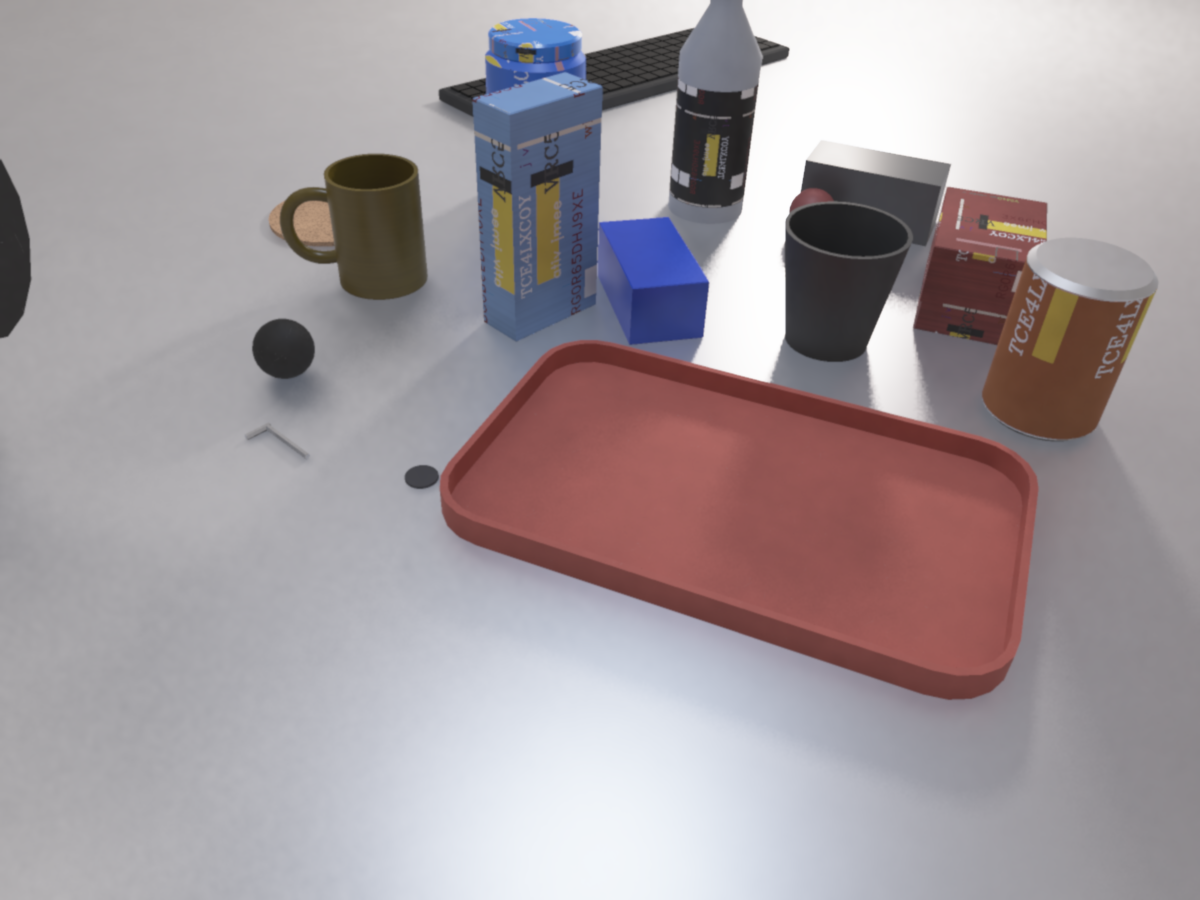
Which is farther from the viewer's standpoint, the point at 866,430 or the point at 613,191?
the point at 613,191

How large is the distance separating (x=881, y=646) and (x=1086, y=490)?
0.213 meters

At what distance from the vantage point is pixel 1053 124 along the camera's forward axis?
107.8 centimetres

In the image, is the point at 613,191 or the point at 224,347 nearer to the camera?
the point at 224,347

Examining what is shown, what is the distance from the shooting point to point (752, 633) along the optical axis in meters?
0.495

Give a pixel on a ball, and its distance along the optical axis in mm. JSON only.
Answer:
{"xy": [283, 348], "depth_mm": 634}

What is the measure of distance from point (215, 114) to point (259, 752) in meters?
0.804

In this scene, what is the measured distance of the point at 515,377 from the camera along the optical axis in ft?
2.198

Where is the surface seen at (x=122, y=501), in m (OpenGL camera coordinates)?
(-0.272, -0.029, -0.562)

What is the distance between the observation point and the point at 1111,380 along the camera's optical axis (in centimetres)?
60.5

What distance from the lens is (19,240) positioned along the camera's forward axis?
29.2 cm

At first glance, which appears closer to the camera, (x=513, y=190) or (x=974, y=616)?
(x=974, y=616)

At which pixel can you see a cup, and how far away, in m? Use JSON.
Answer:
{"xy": [836, 284], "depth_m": 0.648}

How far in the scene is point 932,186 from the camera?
810 millimetres

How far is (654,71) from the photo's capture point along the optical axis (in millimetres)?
1125

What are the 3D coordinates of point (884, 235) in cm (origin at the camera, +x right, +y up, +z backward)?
(19.9, 15.0, -68.9)

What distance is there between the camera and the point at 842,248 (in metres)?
0.711

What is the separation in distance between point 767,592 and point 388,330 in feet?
1.144

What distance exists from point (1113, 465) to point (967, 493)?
0.353ft
